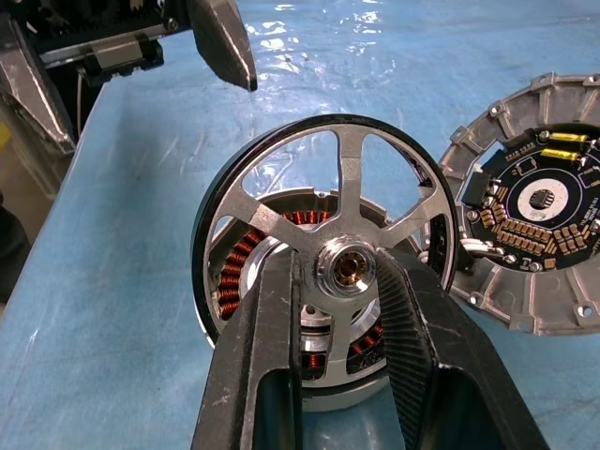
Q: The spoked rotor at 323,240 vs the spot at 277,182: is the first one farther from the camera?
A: No.
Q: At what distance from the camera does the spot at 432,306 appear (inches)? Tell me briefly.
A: In camera coordinates, the spot at 432,306 has a depth of 2.8 inches.
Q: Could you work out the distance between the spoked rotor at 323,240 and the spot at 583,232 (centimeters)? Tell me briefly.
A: The distance of the spoked rotor at 323,240 from the spot at 583,232 is about 9.0 centimeters.
